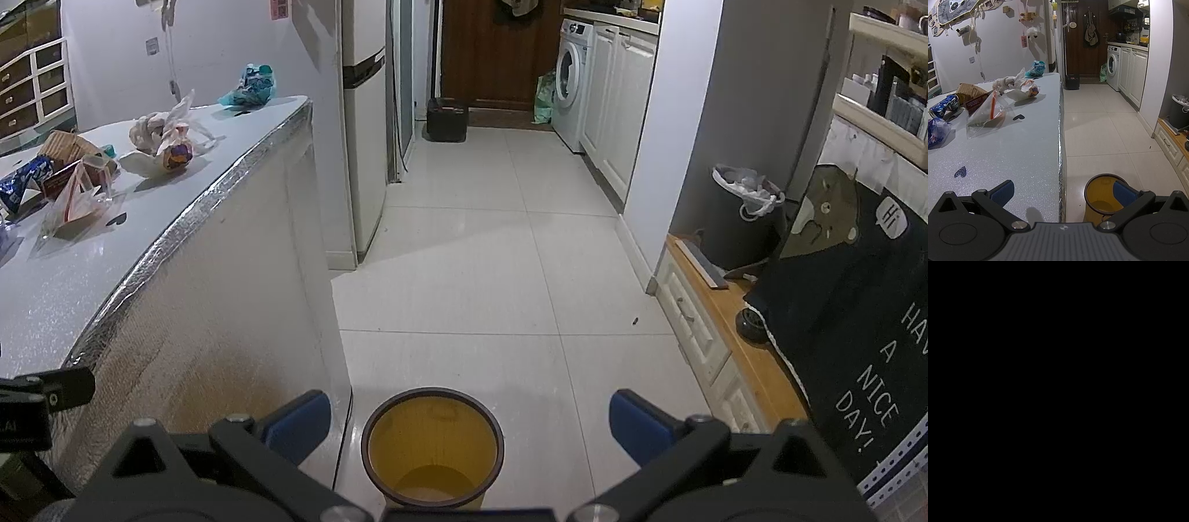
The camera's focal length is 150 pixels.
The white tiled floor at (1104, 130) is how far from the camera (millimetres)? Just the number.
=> 1584
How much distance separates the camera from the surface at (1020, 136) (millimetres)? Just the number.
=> 272
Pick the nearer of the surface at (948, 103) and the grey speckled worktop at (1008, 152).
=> grey speckled worktop at (1008, 152)
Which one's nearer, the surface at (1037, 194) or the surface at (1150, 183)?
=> surface at (1037, 194)
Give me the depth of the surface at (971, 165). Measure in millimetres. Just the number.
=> 216
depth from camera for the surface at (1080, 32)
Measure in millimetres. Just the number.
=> 2657
